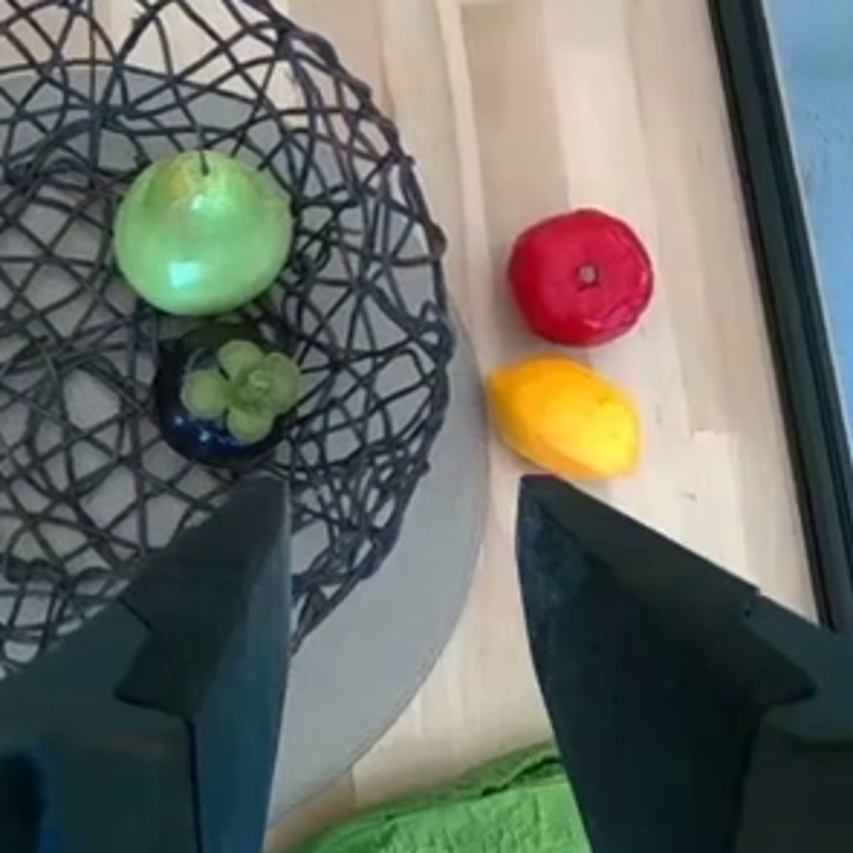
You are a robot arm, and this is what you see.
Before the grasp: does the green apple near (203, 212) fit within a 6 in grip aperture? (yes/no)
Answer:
yes
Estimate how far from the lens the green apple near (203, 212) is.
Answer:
38.0 cm
